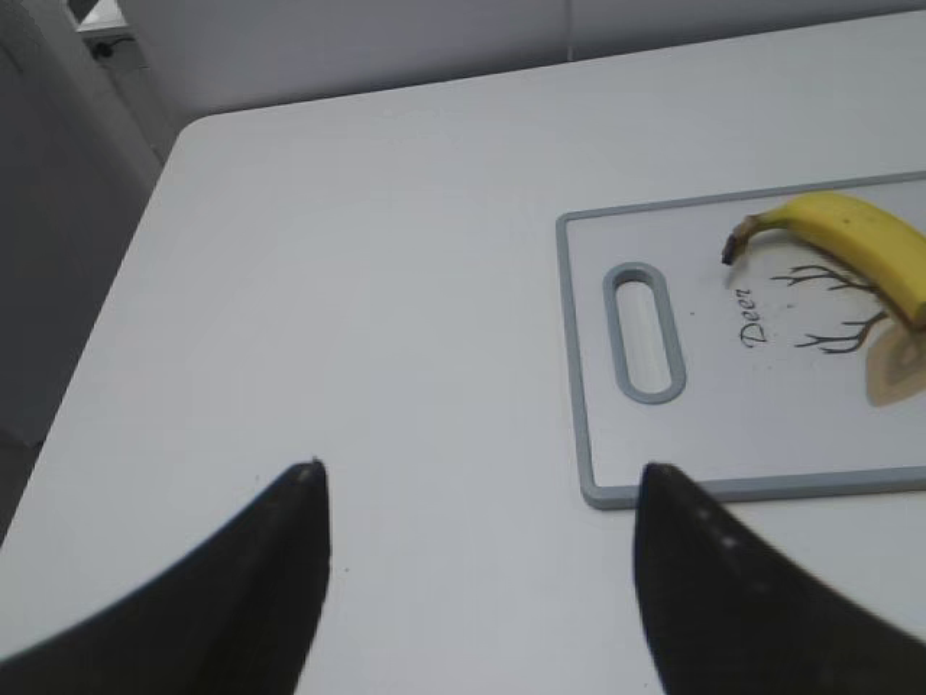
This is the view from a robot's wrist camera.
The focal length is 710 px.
Question: For alignment with the banana at pixel <844, 225>, would you move the gripper left or right?
Answer: right

Question: If the hand keeps moving straight where it points, how far until the fingertips are level with the banana at pixel <844, 225>? Answer in metres.
Answer: 0.330 m

